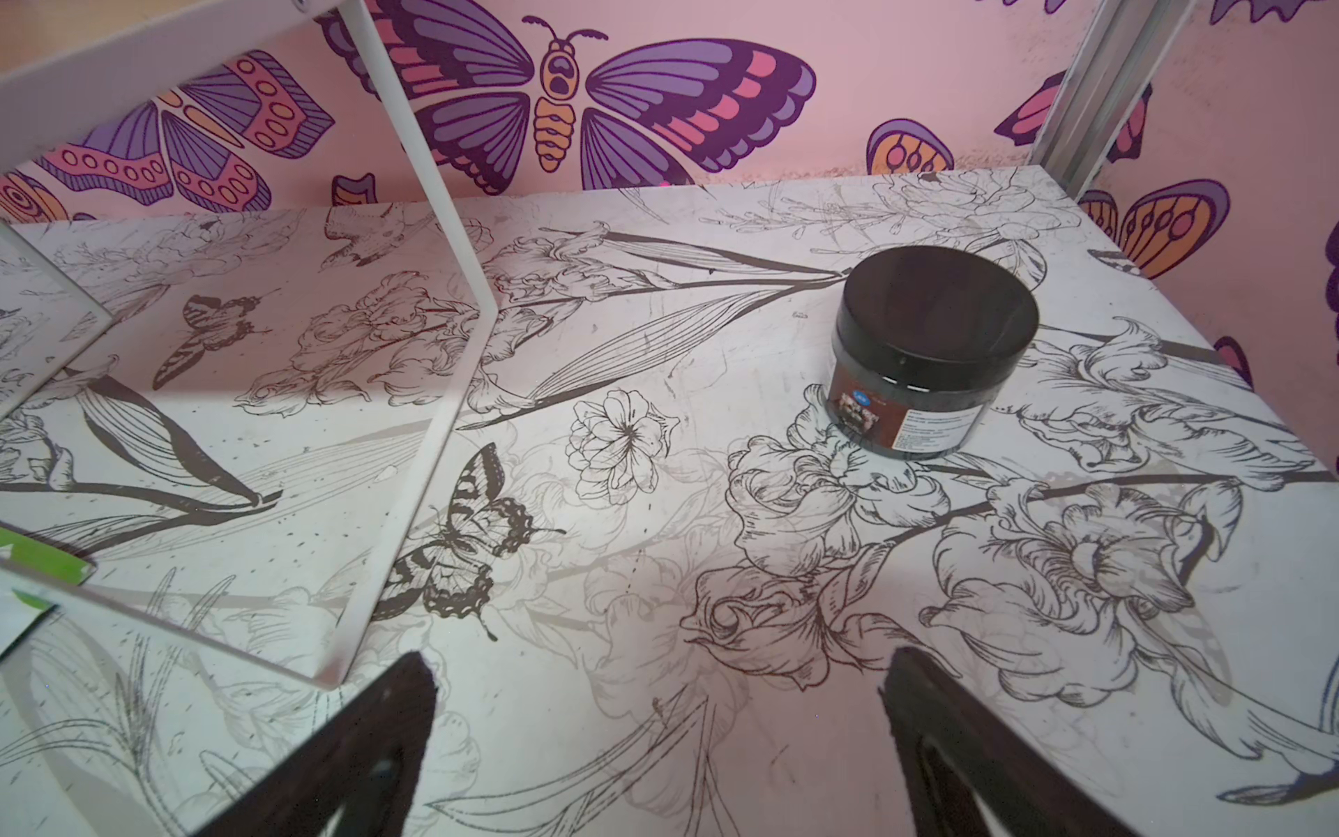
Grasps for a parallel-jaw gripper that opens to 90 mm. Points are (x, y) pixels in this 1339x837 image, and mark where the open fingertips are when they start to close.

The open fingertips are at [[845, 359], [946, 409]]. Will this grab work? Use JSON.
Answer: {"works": false, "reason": "too_narrow"}

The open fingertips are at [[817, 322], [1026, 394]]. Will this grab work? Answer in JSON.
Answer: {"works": true}

